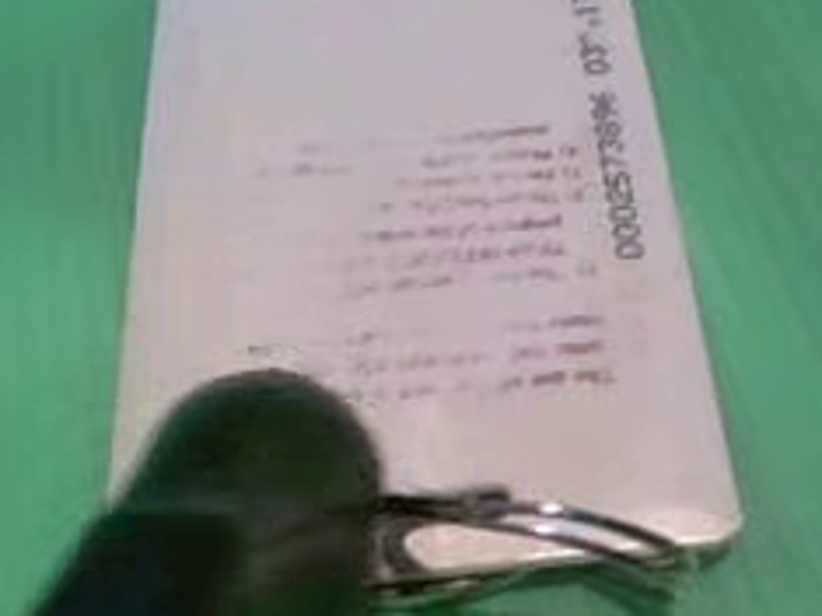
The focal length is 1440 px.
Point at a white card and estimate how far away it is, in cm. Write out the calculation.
Pixel: (411, 225)
Edge pixels: (142, 187), (678, 240)
Size in pixels = √((678 − 142)² + (240 − 187)²) = 539 px
True size ≈ 4.9 cm
Distance = focal length × true size / size in pixels = 1440 × 4.9 / 539 = 13.1 cm
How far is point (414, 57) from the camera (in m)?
0.142
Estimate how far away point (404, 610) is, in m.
0.112
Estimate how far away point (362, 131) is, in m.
0.135
